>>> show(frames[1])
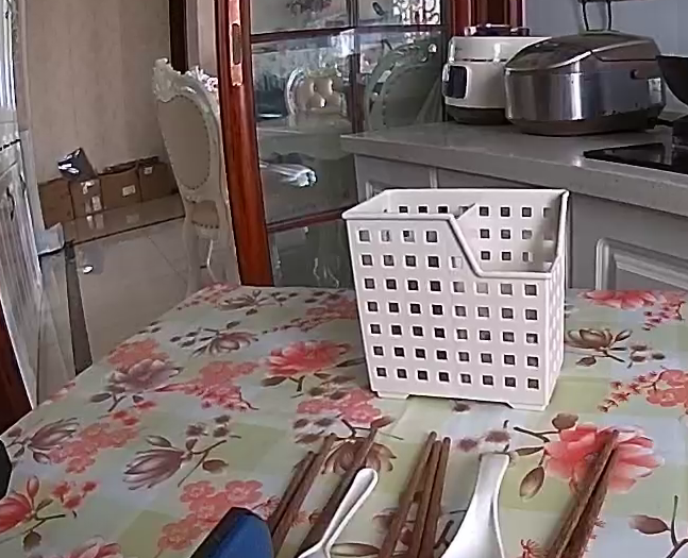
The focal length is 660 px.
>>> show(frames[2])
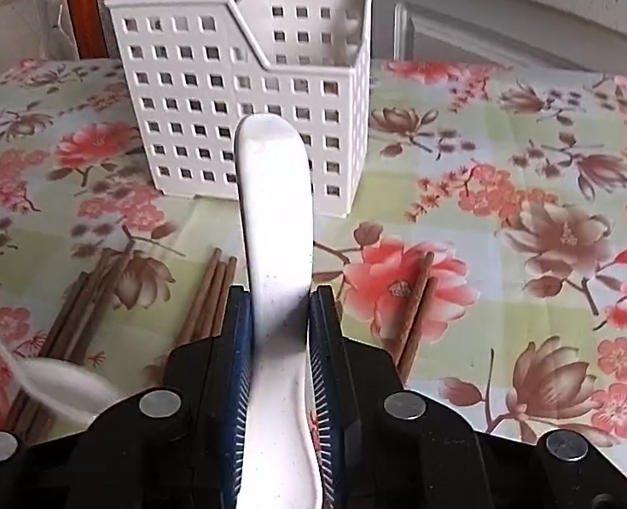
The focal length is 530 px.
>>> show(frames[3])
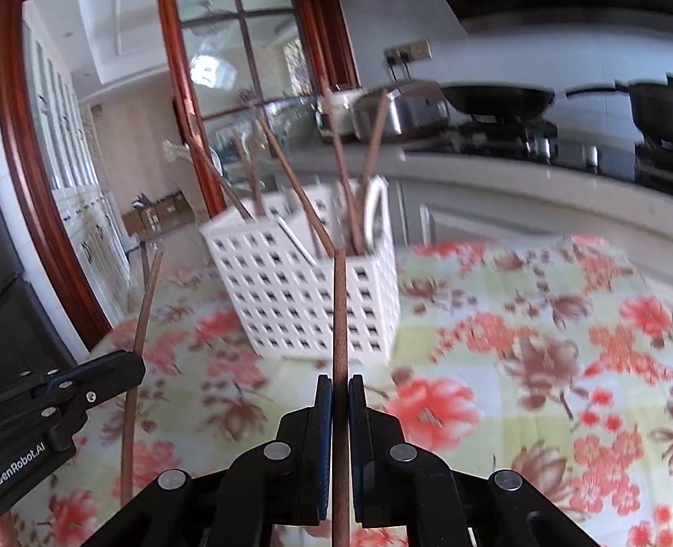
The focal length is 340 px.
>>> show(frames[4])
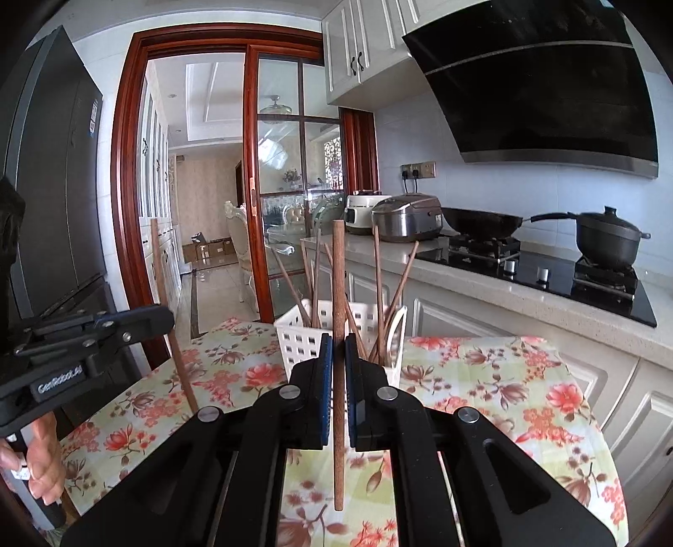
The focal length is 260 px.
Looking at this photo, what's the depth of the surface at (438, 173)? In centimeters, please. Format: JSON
{"answer_cm": 123.1}
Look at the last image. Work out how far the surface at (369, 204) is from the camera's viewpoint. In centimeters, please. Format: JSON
{"answer_cm": 136.8}
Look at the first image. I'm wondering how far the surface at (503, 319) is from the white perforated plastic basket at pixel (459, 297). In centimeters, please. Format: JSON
{"answer_cm": 3.4}
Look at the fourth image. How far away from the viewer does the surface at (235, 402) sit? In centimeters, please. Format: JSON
{"answer_cm": 36.2}
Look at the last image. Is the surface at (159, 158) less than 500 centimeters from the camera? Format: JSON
{"answer": true}
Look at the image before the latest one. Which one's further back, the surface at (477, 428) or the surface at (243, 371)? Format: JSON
{"answer": "surface at (243, 371)"}
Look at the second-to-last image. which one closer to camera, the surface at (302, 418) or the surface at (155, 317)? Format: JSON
{"answer": "surface at (302, 418)"}
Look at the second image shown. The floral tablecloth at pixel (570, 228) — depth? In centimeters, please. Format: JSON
{"answer_cm": 33.1}
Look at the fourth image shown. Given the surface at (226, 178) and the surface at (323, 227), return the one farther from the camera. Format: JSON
{"answer": "surface at (226, 178)"}
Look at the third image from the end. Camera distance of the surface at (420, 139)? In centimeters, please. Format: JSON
{"answer_cm": 41.2}
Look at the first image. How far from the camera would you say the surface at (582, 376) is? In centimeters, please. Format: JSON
{"answer_cm": 49.9}
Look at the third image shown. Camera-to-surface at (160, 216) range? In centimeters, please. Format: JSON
{"answer_cm": 510.4}
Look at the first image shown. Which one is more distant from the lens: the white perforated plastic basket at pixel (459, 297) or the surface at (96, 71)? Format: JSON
{"answer": "surface at (96, 71)"}
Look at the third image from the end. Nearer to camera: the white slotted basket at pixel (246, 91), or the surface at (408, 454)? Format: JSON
{"answer": "surface at (408, 454)"}
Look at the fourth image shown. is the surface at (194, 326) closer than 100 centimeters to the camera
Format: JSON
{"answer": false}
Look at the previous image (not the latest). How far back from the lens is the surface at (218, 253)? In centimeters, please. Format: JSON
{"answer_cm": 28.3}
